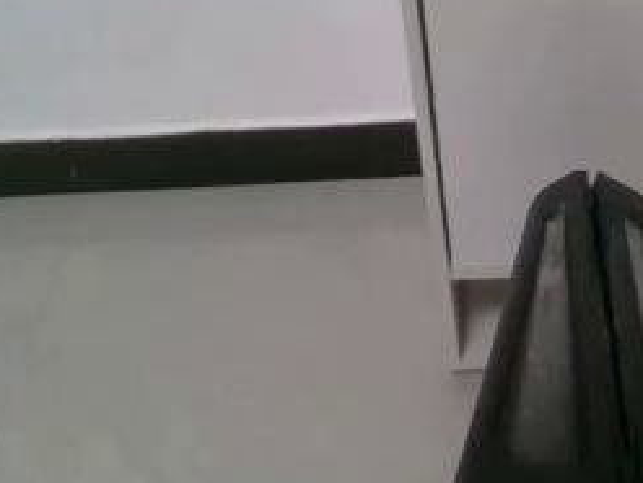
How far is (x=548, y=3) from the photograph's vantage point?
0.405 meters

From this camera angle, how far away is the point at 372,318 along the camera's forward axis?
70.5 cm

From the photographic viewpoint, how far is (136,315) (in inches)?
29.56

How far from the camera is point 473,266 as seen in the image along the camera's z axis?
55.3cm

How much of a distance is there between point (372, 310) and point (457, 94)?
29.2 centimetres

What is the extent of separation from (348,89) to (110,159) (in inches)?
8.72

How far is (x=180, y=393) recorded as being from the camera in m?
0.698

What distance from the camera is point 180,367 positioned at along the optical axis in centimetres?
71.2

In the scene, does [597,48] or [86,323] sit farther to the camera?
[86,323]

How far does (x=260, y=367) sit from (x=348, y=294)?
0.302 feet

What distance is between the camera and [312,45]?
703mm

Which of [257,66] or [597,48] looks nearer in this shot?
[597,48]

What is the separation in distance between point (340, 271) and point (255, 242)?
84mm

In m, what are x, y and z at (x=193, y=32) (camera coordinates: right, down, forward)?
(-0.098, -0.167, 0.711)

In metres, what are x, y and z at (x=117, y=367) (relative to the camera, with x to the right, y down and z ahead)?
(-0.156, 0.099, 0.723)

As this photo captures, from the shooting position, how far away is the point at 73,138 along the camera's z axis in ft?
2.607

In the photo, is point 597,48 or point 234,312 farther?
point 234,312

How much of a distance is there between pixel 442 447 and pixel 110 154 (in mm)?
390

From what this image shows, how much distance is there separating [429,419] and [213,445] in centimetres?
16.1

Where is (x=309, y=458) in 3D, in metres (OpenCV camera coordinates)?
(-0.007, 0.160, 0.643)

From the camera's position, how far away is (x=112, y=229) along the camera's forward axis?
808mm
